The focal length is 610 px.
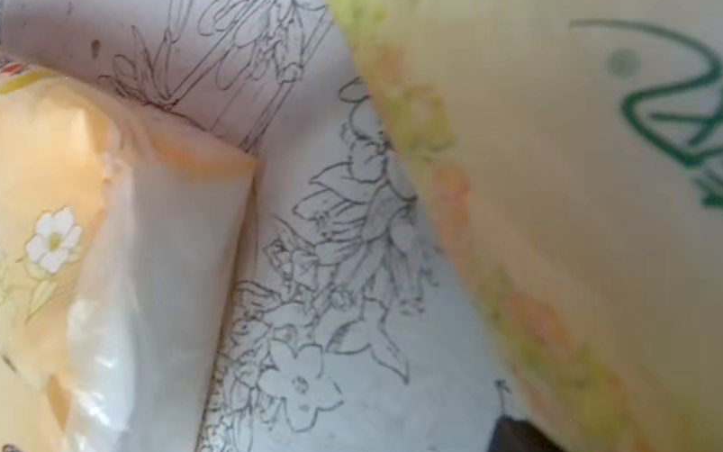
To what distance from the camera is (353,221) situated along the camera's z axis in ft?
0.461

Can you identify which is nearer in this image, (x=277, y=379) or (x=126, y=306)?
(x=126, y=306)

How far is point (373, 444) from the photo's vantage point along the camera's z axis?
5.58 inches

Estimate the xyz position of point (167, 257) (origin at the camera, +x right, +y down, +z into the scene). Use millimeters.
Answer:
(-42, 6, 129)

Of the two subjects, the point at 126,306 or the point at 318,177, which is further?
the point at 318,177

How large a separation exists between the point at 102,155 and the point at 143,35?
70 mm

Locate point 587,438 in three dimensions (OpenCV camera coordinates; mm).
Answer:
(28, 25, 95)

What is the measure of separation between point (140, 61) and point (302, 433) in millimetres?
108

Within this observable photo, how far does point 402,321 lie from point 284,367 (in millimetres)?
34

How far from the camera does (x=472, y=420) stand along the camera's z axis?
13.1cm

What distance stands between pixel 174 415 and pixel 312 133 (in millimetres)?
71

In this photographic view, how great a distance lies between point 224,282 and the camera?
0.151m

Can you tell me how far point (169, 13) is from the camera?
16.6cm

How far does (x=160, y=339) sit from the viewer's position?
5.28 inches

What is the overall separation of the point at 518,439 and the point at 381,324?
42mm

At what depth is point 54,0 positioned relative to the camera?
196mm

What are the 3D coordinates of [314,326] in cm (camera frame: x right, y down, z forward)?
(-1.2, 2.1, 14.7)

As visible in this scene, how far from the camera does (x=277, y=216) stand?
151mm

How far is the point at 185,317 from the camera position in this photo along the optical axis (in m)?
0.140
